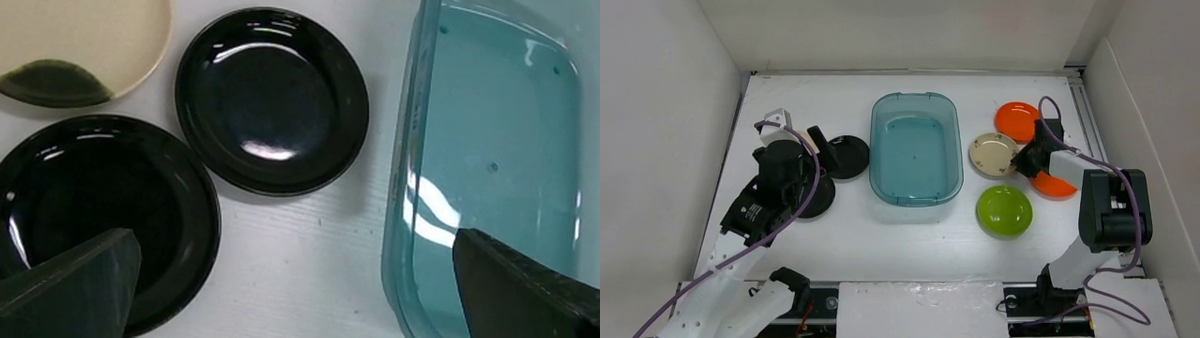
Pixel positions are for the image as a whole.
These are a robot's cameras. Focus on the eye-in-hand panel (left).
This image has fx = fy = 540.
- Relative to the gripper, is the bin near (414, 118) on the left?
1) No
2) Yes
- 1
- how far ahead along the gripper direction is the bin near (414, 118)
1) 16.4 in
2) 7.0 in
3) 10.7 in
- 2
